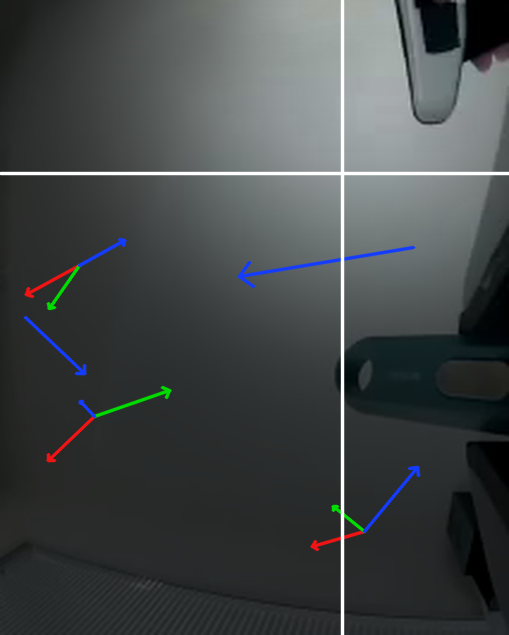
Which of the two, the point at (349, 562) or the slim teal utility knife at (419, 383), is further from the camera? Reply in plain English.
It would be the point at (349, 562).

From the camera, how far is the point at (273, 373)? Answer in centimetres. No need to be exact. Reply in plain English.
Approximately 111 cm.

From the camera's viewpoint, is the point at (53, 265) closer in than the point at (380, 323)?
No.

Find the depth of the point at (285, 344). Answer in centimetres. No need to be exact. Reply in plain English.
I'd estimate 110 cm.

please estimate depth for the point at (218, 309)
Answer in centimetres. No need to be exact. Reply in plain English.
Looks like 118 cm.

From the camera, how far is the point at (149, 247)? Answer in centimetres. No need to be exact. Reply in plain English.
126 cm, roughly.

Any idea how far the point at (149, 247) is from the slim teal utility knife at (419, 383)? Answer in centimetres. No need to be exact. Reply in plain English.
Close to 126 cm.

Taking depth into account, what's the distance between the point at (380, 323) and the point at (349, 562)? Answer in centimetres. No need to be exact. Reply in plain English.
It comes to 77 cm.

